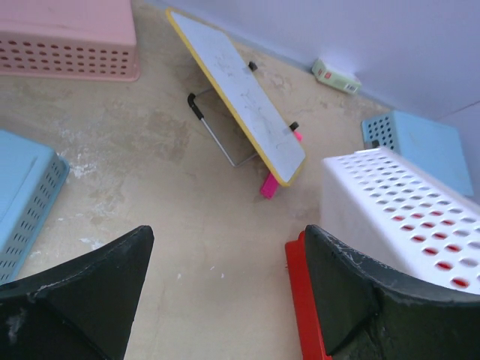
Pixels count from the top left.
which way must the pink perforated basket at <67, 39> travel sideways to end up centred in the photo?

right

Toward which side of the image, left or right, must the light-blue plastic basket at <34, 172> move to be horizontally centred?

right

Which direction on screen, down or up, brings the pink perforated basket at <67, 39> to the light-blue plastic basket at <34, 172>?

down

